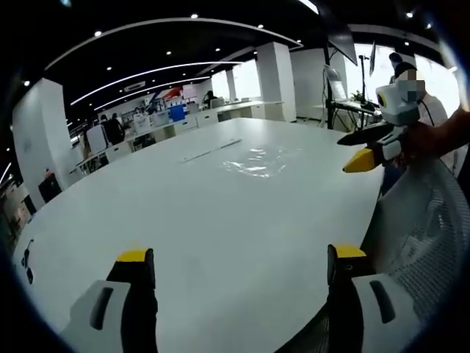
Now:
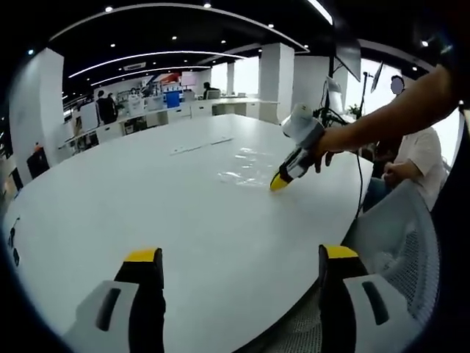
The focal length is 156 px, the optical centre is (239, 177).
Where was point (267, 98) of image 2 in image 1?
[271, 99]
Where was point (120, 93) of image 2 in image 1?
[124, 114]
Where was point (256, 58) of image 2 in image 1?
[253, 61]
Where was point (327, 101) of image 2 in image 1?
[329, 90]
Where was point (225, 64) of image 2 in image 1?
[224, 71]
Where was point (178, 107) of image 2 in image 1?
[184, 119]
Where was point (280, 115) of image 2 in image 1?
[286, 114]
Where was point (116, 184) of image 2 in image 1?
[127, 198]
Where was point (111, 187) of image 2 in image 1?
[122, 201]
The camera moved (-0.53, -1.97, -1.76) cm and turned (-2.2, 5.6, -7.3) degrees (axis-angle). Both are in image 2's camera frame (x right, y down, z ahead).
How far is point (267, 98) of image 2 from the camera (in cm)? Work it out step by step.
Same point in image 1: (271, 99)
Lens distortion: too large to triangulate
Depth by eye ≈ 431.4 cm
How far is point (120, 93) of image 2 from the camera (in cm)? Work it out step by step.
Same point in image 1: (124, 114)
Lens distortion: too large to triangulate
Depth by eye ≈ 386.1 cm
